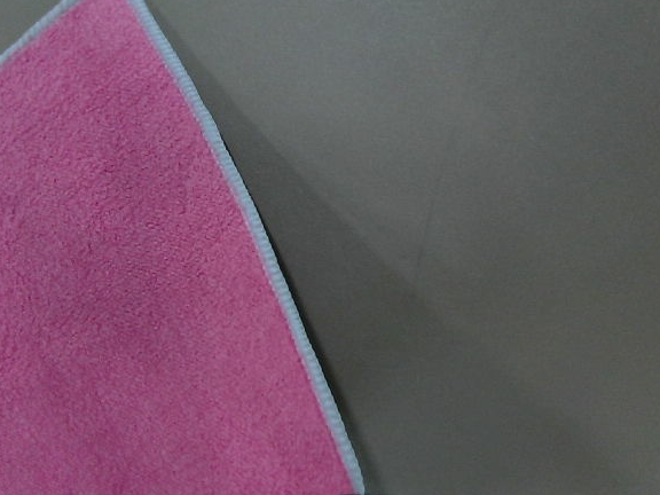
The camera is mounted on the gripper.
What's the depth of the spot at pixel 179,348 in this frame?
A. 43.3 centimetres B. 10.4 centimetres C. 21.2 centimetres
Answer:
C
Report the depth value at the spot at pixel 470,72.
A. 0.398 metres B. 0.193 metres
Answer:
B
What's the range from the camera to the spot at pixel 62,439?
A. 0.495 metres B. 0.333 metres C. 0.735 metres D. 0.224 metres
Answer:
D
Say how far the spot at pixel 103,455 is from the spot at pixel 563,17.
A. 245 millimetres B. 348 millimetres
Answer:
A
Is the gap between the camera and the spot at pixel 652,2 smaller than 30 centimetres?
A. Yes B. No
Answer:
A
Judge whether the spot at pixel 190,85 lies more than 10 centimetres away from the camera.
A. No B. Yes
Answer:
B
